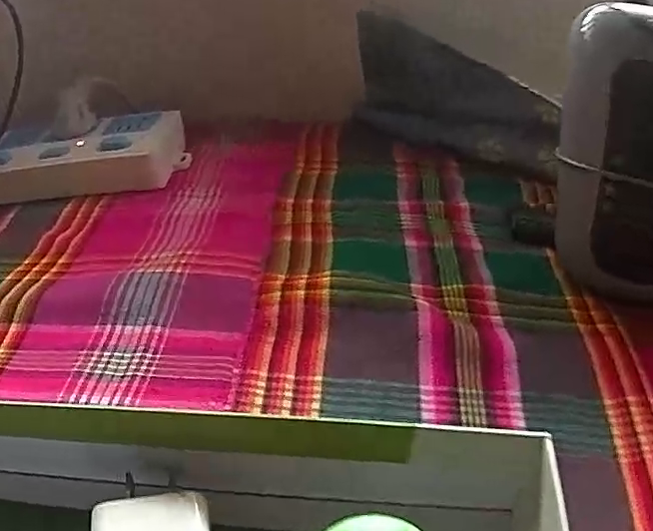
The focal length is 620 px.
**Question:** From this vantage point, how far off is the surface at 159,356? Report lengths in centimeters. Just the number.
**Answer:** 23.1

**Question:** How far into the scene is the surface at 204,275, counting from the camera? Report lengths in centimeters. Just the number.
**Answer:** 27.4

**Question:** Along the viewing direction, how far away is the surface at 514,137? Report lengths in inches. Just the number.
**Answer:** 15.0

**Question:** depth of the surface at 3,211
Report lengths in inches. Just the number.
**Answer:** 13.9

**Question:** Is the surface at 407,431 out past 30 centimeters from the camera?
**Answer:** no

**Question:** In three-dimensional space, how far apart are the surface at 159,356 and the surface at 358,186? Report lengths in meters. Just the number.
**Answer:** 0.173

